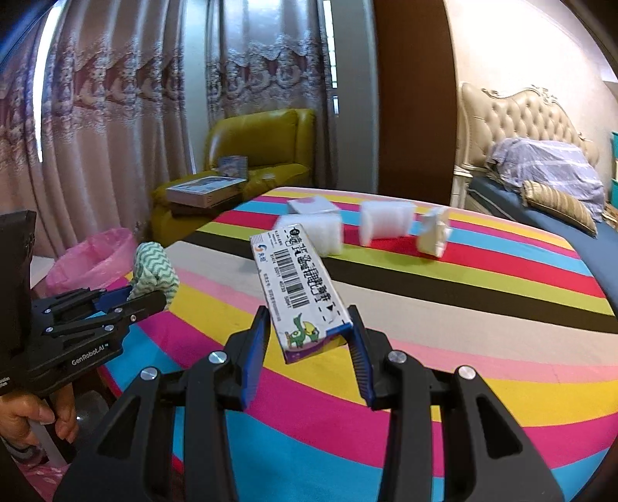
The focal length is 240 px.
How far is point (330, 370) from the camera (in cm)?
17.4
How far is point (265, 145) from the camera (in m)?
1.479
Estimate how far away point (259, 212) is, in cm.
49.8
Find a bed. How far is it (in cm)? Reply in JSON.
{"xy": [508, 200], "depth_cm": 101.8}
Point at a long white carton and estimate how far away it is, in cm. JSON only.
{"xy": [299, 287], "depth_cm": 11.1}
